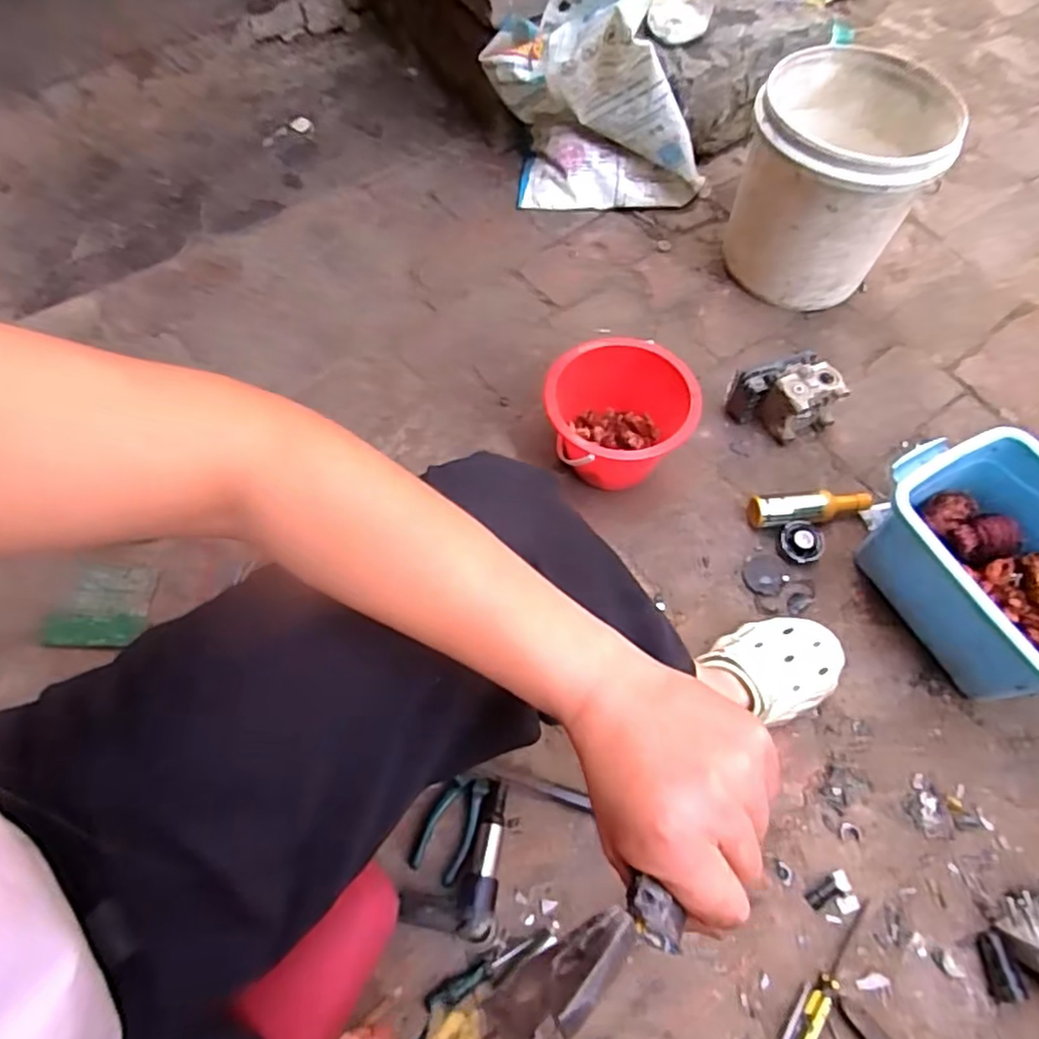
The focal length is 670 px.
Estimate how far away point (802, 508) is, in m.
0.83
